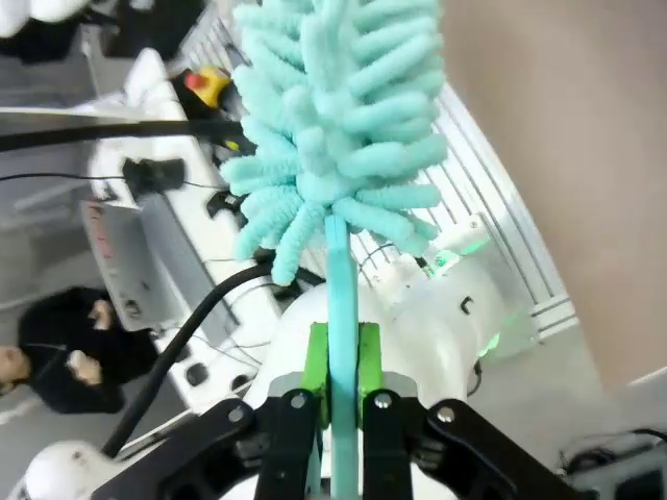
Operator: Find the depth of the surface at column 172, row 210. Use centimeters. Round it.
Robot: Looks like 86 cm.
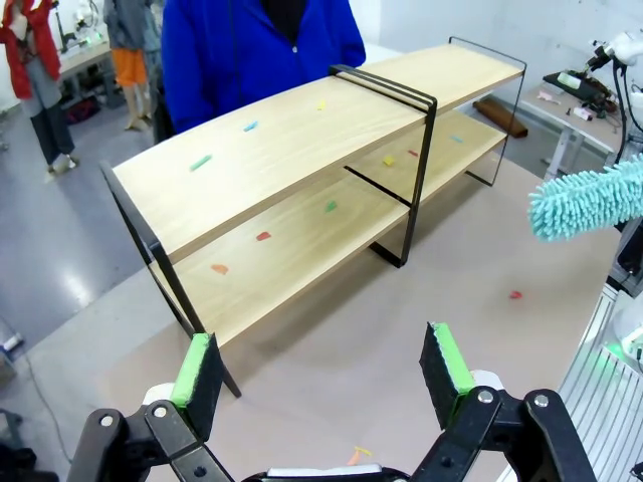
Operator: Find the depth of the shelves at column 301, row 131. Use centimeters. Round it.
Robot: Looks like 45 cm.
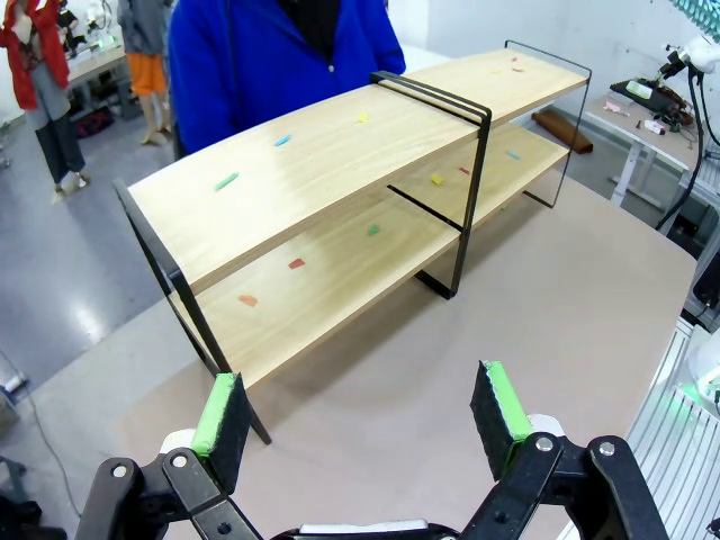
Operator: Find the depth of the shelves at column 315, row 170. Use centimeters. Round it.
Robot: Looks like 41 cm.
